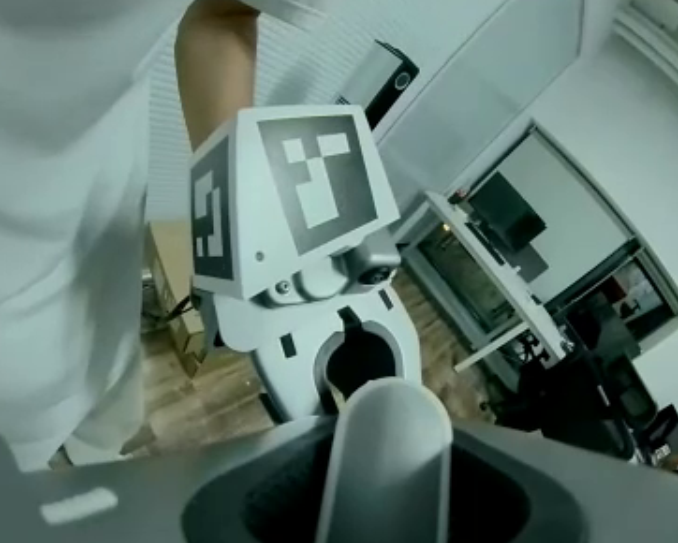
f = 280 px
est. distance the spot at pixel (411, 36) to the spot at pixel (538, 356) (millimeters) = 2418
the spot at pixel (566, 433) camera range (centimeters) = 88
